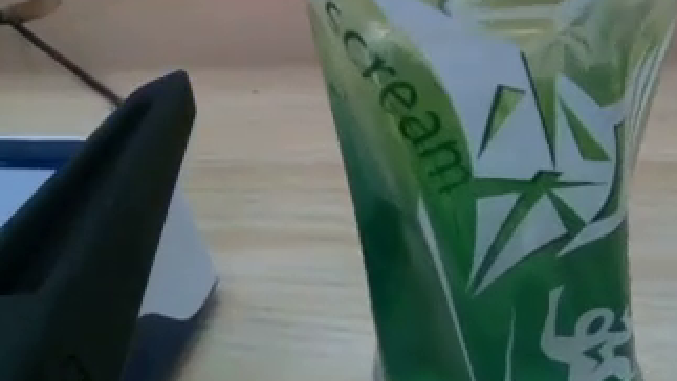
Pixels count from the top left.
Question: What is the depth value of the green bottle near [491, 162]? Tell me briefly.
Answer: The camera sees the green bottle near [491, 162] at a depth of 10.2 cm.

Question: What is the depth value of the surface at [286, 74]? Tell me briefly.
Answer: The camera sees the surface at [286, 74] at a depth of 40.8 cm.

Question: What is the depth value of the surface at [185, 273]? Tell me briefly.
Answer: The camera sees the surface at [185, 273] at a depth of 24.6 cm.

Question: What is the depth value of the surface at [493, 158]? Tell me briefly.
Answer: The camera sees the surface at [493, 158] at a depth of 10.2 cm.

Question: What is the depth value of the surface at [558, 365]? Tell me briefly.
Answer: The camera sees the surface at [558, 365] at a depth of 13.9 cm.

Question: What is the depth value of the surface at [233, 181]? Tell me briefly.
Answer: The camera sees the surface at [233, 181] at a depth of 33.6 cm.

